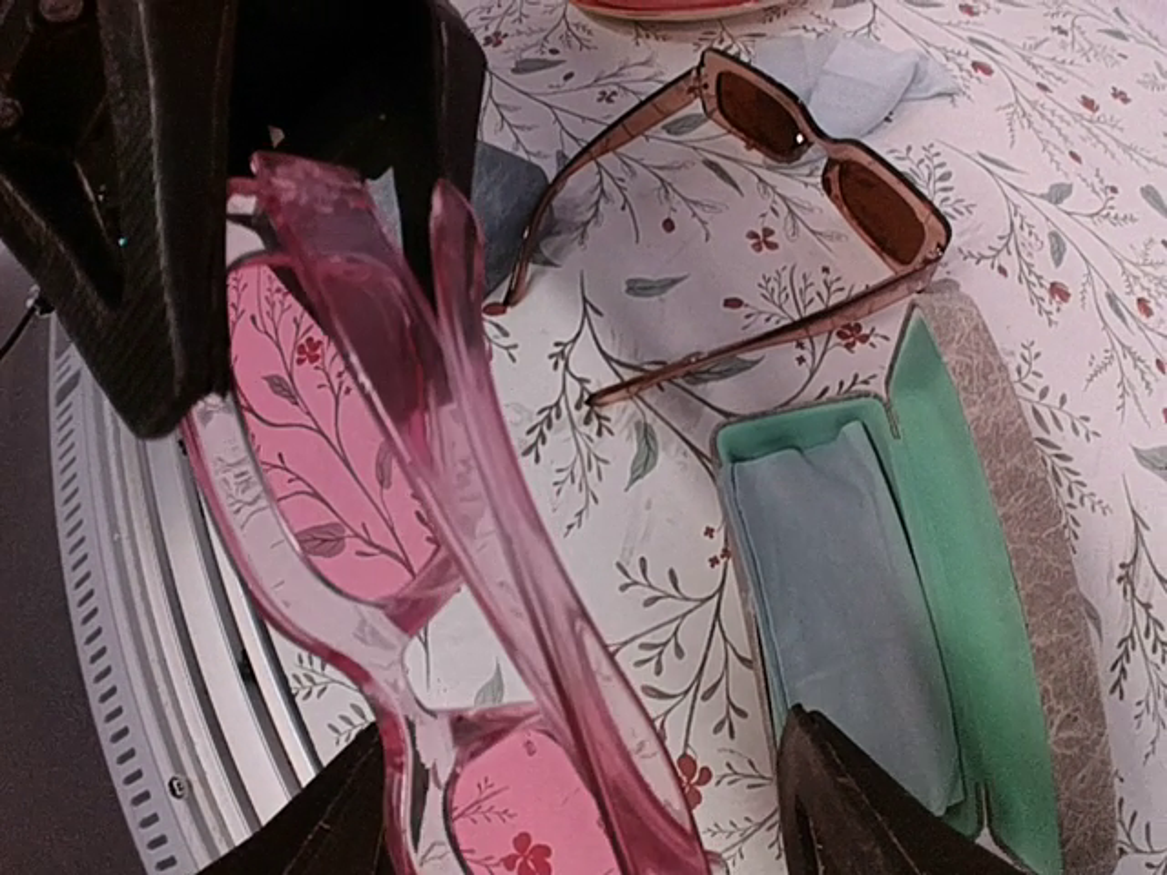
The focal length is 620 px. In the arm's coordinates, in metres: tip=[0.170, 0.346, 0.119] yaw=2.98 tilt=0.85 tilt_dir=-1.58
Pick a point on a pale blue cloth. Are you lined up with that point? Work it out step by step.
Pale blue cloth: pixel (848, 81)
Going straight down, the gripper lands at: (651, 713)
Error right in the picture ≈ 0.122 m
Error up in the picture ≈ 0.273 m
Picture right, in the arm's axes = (cos(yaw), sin(yaw)) = (cos(2.98), sin(2.98)) = (-0.987, 0.161)
Picture up, in the arm's axes = (-sin(yaw), cos(yaw)) = (-0.161, -0.987)
Move = error right × picture right + error up × picture up = 0.122 × (-0.987, 0.161) + 0.273 × (-0.161, -0.987) = (-0.164, -0.250) m
Goal = tip + move = (0.170, 0.346) + (-0.164, -0.250) = (0.006, 0.096) m
Length of the move = √((-0.164)² + (-0.250)²) = 0.299 m
Lined up (within 0.02 m)? 0.299 ≥ 0.02, so no
